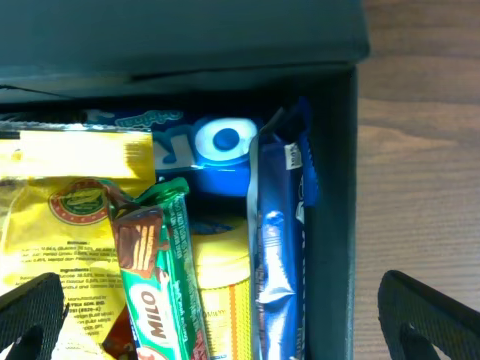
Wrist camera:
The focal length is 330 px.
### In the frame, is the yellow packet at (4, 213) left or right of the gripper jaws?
Left.

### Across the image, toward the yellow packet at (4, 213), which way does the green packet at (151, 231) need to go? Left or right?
Left.

